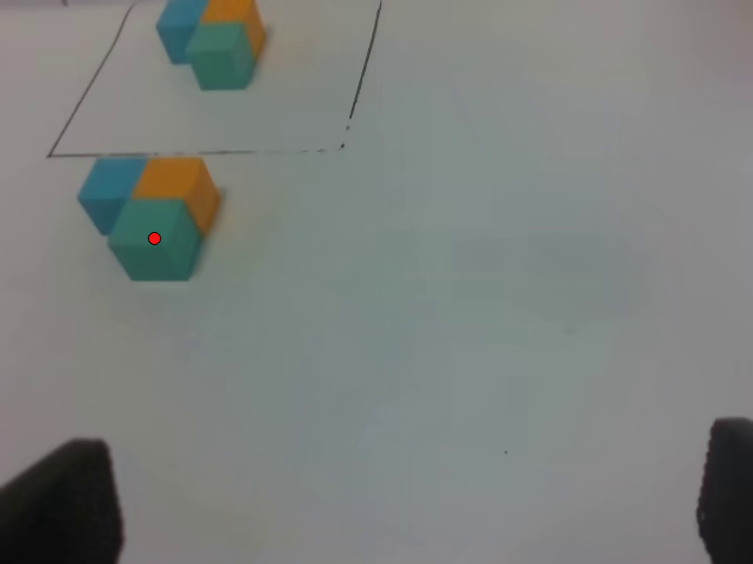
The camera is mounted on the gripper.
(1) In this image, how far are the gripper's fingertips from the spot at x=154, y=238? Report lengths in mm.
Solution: 371 millimeters, roughly.
